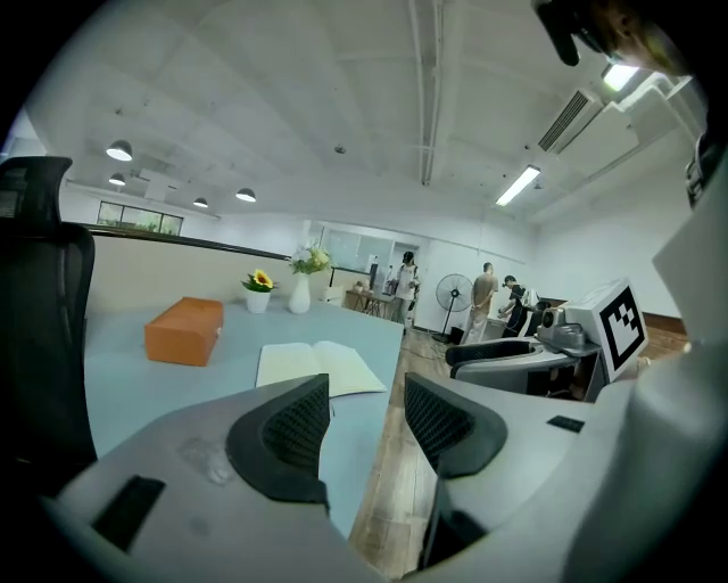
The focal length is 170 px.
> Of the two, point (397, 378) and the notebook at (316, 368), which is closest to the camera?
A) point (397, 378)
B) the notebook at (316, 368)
B
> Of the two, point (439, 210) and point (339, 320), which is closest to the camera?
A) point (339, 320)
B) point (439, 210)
A
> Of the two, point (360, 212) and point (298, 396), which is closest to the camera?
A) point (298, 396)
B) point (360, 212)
A
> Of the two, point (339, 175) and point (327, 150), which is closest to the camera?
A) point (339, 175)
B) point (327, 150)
B
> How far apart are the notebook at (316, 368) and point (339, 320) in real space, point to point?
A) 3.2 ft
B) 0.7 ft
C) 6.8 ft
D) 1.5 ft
D
